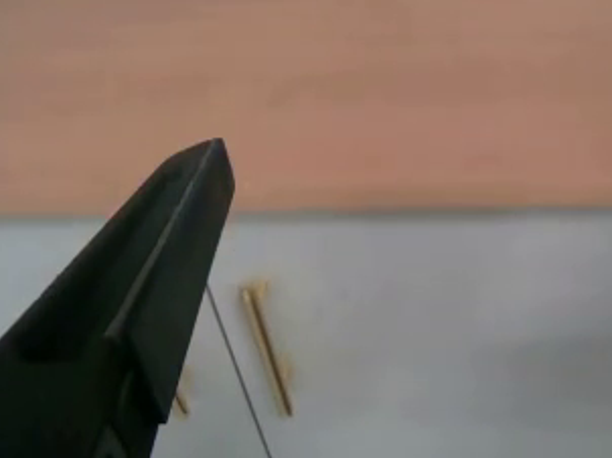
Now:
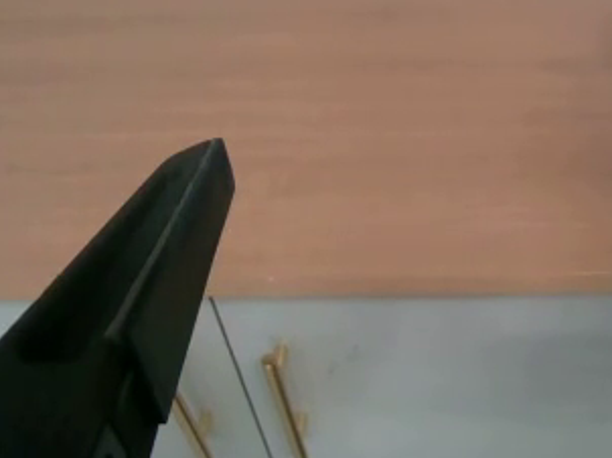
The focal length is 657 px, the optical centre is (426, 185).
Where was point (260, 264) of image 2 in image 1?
[236, 173]
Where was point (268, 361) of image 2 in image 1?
[247, 290]
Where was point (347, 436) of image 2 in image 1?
[338, 387]
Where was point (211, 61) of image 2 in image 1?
out of view
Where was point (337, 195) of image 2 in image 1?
[324, 107]
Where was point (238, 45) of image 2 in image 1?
out of view
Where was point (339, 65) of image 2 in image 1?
out of view
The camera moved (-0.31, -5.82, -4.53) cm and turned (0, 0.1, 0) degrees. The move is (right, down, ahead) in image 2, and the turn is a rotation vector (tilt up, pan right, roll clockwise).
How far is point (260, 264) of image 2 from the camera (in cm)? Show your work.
Match in image 1: (236, 173)
Lens distortion: small
Corrected for the turn = (236, 173) rotated by (0, -0.1, 0) degrees = (235, 173)
Disparity in y = 173 - 264 = -91 px
Pixels from centre = 173 - 185 = -12 px
Depth = (focal length × move down - pixels from centre × move ahead) / disparity = (657 × (-5.82) - (-12) × (-4.53)) / (-91) = (-3823.74 - 54.36) / (-91) = -3878.1 / (-91) = 42.6 cm
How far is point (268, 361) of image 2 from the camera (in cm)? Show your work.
Match in image 1: (247, 290)
Lens distortion: small
Corrected for the turn = (247, 290) rotated by (0, -0.1, 0) degrees = (246, 290)
Disparity in y = 290 - 361 = -71 px
Pixels from centre = 290 - 185 = 105 px
Depth = (focal length × move down - pixels from centre × move ahead) / disparity = (657 × (-5.82) - 105 × (-4.53)) / (-71) = (-3823.74 - (-475.65)) / (-71) = -3348.09 / (-71) = 47.2 cm
